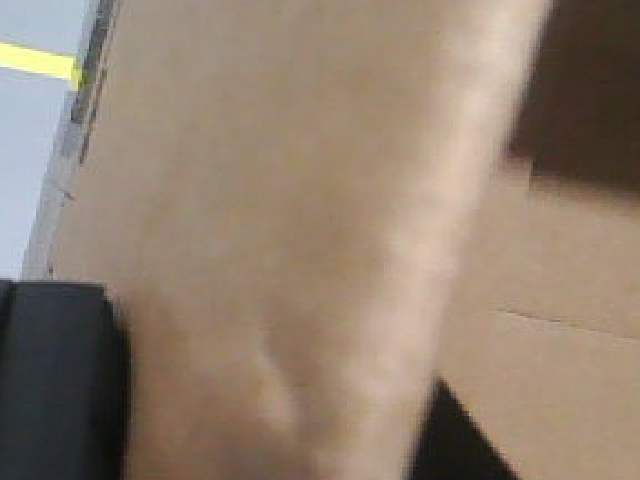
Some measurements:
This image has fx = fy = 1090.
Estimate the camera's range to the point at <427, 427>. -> It's roughly 3.7 in from the lens.
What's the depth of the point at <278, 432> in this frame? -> Its depth is about 2.9 in.
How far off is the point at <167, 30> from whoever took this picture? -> That's 5.2 in.
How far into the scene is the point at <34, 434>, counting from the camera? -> Roughly 3.4 in from the viewpoint.
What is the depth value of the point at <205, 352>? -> The point at <205, 352> sits about 3.2 in away.
